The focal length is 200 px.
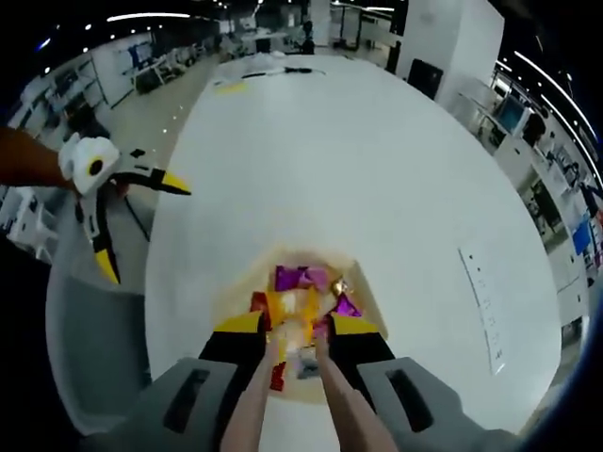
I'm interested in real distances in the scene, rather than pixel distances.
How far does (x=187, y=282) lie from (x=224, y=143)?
34.2 centimetres

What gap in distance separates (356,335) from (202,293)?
251 mm

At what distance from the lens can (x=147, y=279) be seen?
0.262 m

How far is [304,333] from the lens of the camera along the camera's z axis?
215mm

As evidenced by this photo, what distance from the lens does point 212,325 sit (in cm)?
23.7

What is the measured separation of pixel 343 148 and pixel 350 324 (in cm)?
42.5

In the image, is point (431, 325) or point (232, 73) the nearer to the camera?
point (431, 325)

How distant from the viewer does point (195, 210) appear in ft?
1.101

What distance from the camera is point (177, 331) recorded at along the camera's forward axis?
22.5 centimetres

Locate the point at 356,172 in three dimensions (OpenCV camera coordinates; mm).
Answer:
(121, -115, 392)

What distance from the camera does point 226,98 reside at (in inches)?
24.01

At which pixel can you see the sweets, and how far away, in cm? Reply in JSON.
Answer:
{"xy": [300, 281], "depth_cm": 25.3}

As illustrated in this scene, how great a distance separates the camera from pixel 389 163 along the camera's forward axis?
41.6 cm

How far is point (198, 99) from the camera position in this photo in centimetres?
63.5

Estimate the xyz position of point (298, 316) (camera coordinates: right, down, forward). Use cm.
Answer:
(0.0, 10.8, 22.7)

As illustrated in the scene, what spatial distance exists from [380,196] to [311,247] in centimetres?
17.5

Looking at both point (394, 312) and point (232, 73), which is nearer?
point (394, 312)

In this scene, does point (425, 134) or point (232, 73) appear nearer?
point (425, 134)

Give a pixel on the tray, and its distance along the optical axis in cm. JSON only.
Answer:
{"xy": [363, 287], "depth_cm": 24.4}
